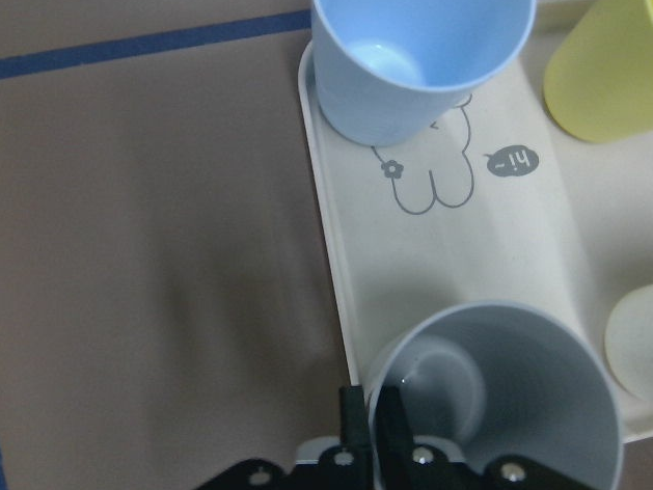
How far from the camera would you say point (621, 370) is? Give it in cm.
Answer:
around 22.0 centimeters
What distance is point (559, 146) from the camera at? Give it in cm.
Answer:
around 24.8 centimeters
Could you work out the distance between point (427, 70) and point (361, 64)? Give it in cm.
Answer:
around 9.5 centimeters
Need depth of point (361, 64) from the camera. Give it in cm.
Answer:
around 14.8 centimeters
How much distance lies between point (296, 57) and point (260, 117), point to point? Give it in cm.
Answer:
around 3.7 centimeters
